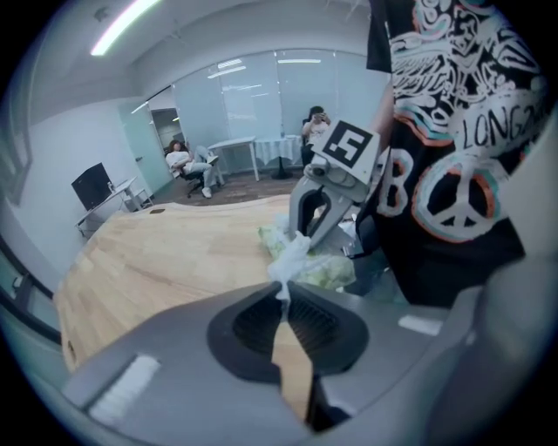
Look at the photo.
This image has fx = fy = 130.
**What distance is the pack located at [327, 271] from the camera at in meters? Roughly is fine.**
0.2 m

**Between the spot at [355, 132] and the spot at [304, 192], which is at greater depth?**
the spot at [304, 192]

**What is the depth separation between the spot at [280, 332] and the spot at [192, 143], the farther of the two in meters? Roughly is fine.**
2.5 m

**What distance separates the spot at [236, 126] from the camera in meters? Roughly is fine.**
2.4 m

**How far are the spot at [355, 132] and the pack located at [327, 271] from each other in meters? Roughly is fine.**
0.2 m

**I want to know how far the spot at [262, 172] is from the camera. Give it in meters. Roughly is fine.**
2.9 m

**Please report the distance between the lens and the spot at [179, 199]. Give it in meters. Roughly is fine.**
2.3 m

